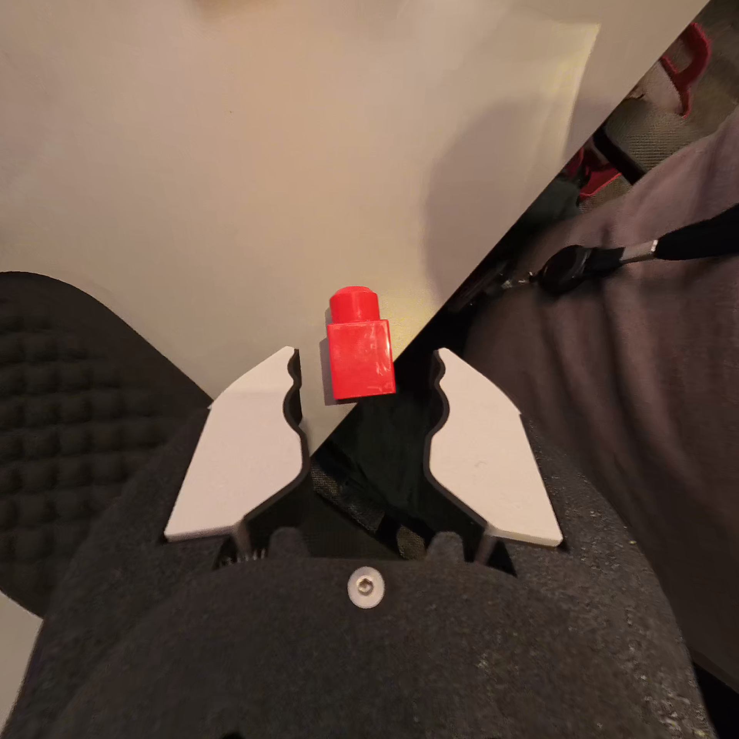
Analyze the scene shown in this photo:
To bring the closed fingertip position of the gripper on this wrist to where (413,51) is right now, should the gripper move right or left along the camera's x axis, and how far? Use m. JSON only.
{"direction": "right", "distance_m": 0.029}

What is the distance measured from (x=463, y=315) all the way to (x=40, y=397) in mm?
297

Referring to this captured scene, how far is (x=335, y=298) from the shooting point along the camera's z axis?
0.531 ft

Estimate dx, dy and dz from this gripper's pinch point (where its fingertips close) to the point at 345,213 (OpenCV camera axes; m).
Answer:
(-0.014, -0.089, 0.047)

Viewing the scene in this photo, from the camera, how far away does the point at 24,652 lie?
162 millimetres

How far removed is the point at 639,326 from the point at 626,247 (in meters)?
0.046

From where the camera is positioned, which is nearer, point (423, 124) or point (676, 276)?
point (676, 276)

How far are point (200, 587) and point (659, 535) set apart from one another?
22.5 centimetres

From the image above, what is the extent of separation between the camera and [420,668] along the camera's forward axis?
4.1 centimetres

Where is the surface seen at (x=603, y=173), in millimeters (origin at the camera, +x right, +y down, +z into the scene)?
(643, -538, 851)

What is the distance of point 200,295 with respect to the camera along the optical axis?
0.594 ft

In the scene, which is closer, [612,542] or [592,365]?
[612,542]

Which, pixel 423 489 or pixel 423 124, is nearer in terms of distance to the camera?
pixel 423 489

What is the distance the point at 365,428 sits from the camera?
1.157 feet

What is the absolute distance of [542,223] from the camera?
0.327 m

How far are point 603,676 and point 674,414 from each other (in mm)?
163

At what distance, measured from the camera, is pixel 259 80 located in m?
0.191

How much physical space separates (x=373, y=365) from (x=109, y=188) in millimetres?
186

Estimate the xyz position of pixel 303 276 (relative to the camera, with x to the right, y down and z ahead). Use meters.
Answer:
(-0.040, -0.056, 0.187)

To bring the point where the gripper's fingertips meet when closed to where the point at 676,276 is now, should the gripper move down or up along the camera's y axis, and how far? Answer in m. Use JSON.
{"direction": "up", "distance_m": 0.040}

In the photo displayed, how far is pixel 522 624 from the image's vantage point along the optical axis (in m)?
0.046

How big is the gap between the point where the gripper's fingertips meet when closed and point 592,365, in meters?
0.144

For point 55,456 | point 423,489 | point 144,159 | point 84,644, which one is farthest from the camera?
point 144,159

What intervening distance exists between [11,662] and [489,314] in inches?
14.44

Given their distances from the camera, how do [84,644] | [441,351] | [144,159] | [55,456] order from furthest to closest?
[144,159]
[55,456]
[441,351]
[84,644]

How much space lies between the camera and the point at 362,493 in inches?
15.64

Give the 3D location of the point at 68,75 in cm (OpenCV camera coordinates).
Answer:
(-17.6, -17.1, 18.1)
